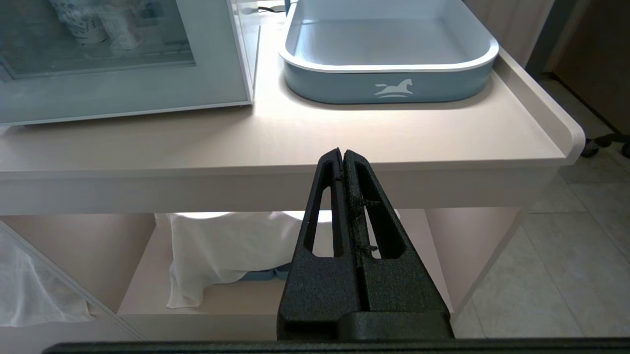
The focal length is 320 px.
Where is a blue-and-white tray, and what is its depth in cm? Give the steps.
Pixel: (389, 83)
Edges: (279, 52), (498, 52)
Span in pixels = 498 - 279 = 219 px
Real span ≈ 32.4 cm
Depth = focal length · real span / span in pixels = 320 · 32.4 / 219 = 47.3 cm
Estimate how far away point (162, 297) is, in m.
0.801
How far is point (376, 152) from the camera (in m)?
0.409
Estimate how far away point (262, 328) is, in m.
0.811
